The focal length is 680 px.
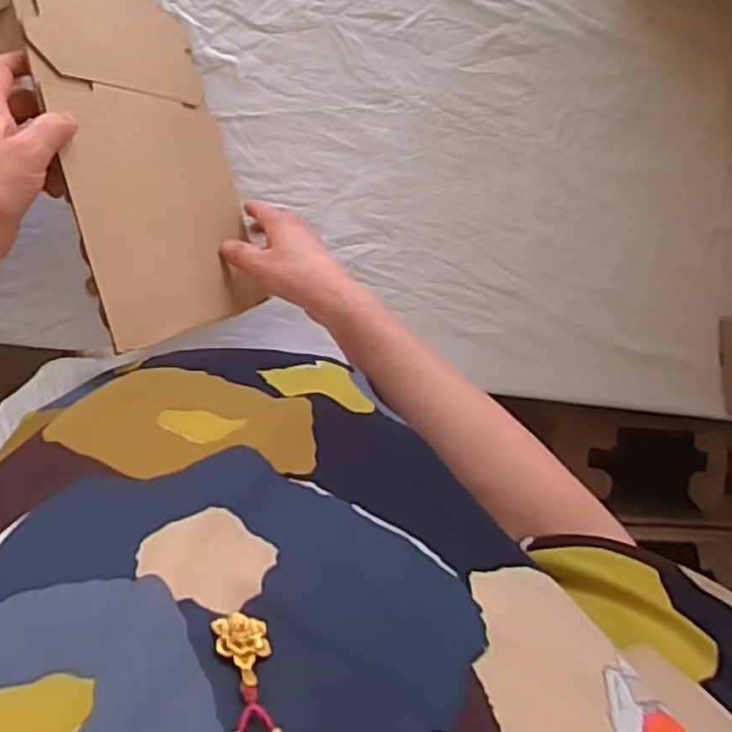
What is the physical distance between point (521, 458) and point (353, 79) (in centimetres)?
41.2

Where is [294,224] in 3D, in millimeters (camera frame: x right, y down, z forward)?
(-60, -117, 537)

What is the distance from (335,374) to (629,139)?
499 millimetres

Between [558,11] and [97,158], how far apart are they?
0.531 m

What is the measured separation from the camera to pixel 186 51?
0.576 m

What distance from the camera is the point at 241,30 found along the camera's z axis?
608 mm

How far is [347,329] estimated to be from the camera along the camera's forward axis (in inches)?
19.14

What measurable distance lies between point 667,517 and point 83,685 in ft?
2.710

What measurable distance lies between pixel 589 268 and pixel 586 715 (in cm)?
58.6

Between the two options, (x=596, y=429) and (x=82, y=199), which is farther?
(x=596, y=429)

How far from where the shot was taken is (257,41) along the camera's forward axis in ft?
2.021

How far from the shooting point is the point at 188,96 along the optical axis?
560 millimetres

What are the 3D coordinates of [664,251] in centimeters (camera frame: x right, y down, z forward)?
(30.9, -13.3, 78.6)

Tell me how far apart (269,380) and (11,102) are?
241mm

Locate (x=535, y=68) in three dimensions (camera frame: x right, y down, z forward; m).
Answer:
(0.174, -0.315, 0.706)

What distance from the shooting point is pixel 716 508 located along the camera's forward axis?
3.119 feet

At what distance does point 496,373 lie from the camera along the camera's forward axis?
2.439 feet

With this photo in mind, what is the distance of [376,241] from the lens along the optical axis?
68.7cm

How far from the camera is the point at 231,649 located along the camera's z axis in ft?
0.721
